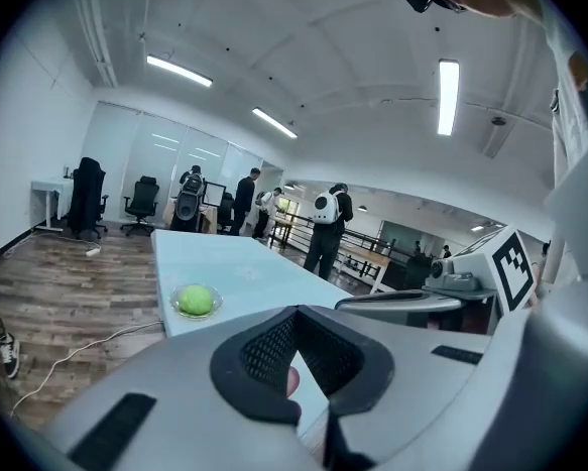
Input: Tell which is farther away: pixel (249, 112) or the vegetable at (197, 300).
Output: pixel (249, 112)
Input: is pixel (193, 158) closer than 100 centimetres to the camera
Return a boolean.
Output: false
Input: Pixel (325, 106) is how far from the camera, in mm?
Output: approximately 2817 millimetres
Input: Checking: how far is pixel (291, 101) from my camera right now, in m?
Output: approximately 2.866 metres
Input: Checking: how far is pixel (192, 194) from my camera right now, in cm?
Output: approximately 203.8 centimetres
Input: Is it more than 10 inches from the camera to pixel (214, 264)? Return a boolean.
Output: true
